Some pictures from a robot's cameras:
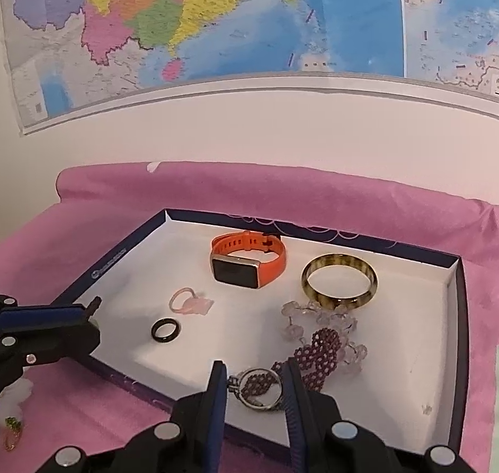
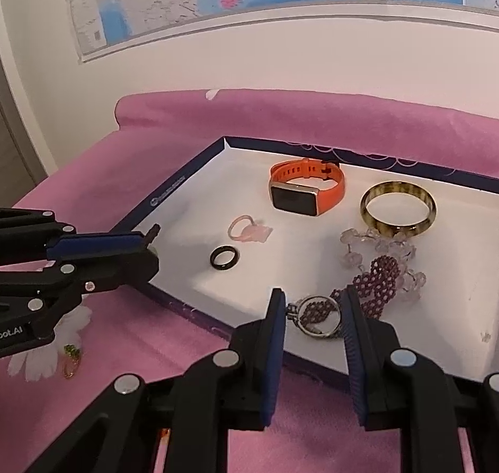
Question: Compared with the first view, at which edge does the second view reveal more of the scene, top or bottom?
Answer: bottom

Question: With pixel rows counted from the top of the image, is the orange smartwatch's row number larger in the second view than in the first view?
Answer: no

